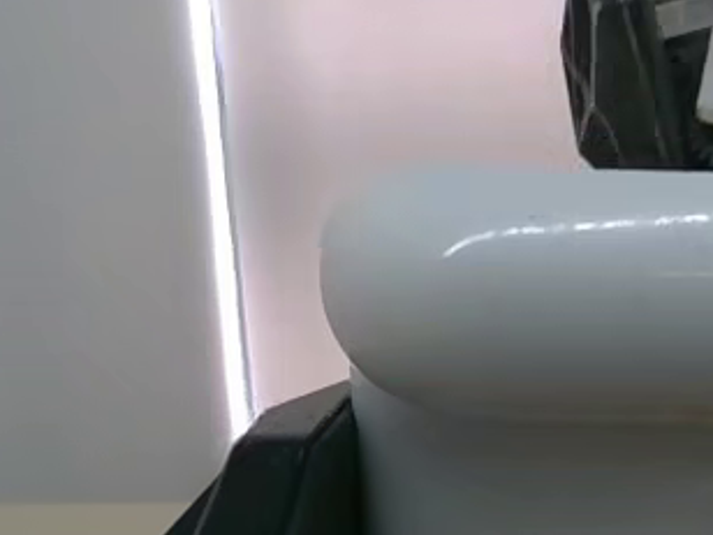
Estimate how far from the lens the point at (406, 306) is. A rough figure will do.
Approx. 0.07 metres
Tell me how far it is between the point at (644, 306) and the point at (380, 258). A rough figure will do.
Approx. 0.02 metres
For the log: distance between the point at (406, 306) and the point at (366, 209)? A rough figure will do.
Approx. 0.01 metres
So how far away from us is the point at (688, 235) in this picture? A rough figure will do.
Approx. 0.07 metres
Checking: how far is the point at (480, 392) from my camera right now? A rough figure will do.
Approx. 0.08 metres
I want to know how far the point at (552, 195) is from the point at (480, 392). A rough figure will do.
Approx. 0.02 metres
